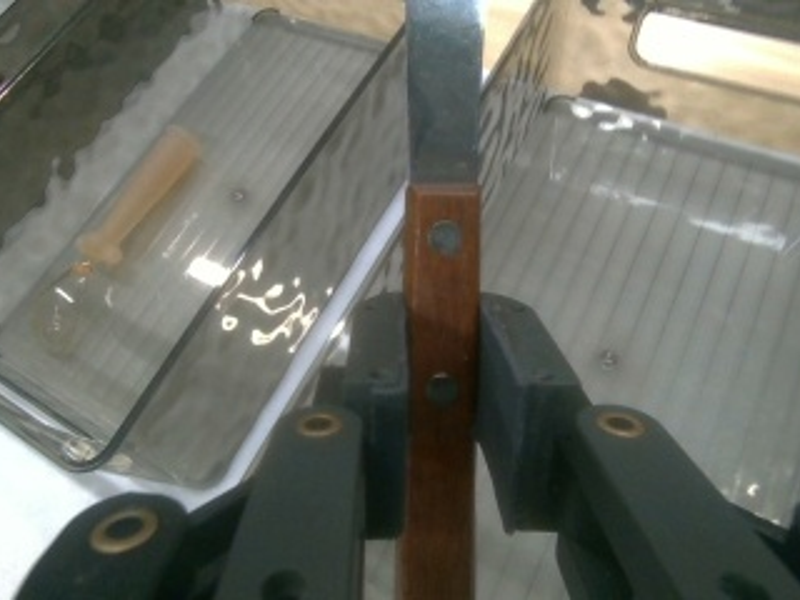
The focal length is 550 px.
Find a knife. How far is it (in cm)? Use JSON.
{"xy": [446, 31], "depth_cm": 8.1}
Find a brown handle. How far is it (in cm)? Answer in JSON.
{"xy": [173, 156], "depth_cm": 28.6}
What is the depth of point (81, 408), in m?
0.246
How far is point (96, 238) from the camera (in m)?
0.262
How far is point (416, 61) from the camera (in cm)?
8.1
